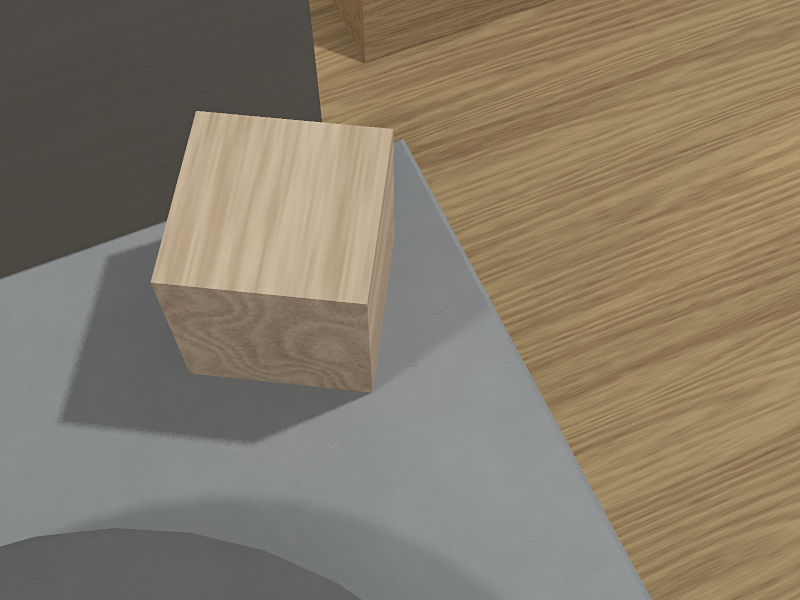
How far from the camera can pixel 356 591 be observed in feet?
0.918

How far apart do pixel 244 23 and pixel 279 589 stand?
28.6cm

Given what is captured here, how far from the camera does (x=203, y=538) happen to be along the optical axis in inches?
10.30

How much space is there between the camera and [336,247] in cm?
26.7

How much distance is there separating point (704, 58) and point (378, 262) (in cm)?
125.9

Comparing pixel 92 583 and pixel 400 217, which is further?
pixel 400 217

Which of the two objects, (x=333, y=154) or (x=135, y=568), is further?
(x=333, y=154)

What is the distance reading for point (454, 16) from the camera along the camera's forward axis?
55.64 inches

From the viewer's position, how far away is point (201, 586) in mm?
260

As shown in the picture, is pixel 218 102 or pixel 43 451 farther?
pixel 218 102

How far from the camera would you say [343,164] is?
28.0 centimetres

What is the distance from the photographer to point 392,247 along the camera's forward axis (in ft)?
1.083

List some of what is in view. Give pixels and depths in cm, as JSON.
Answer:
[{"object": "cube", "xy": [279, 250], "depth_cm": 26.7}]

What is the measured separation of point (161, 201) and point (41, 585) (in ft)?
1.019

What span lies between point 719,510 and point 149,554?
0.963 m

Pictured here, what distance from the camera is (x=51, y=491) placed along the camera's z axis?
293 millimetres

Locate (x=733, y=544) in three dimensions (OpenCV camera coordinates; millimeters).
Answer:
(354, 260, 1101)

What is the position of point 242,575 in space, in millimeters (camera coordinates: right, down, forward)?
(-39, 69, 259)
